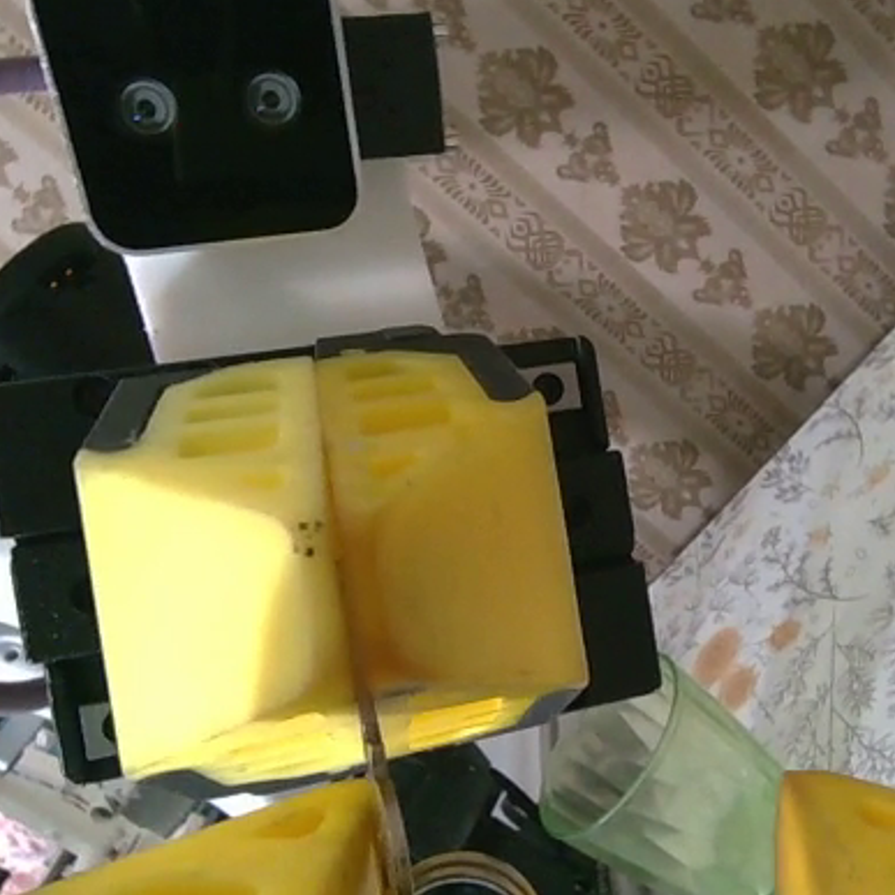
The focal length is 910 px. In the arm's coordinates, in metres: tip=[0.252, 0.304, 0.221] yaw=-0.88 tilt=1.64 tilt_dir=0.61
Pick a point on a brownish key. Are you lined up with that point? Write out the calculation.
Brownish key: at (375, 787)
Where the gripper would land if lowered straight down: (589, 817)
Gap right in the picture: about -0.007 m
Gap up in the picture: about -0.006 m (measured parallel to the ground, though from here the point appears above the landing spot)
Picture right, in the arm's axes = (cos(yaw), sin(yaw)) = (cos(-0.88), sin(-0.88)) = (0.637, -0.771)
Picture up, in the arm's axes = (-sin(yaw), cos(yaw)) = (0.771, 0.637)
Move = gap right * picture right + gap up * picture up = -0.007 * (0.637, -0.771) + (-0.006) * (0.771, 0.637) = (-0.009, 0.002) m
Target = tip + move = (0.252, 0.304) + (-0.009, 0.002) = (0.243, 0.306) m
Length of the move = sqrt((-0.009)^2 + 0.002^2) = 0.009 m
Lined up (within 0.02 m)? 0.009 < 0.02, so yes
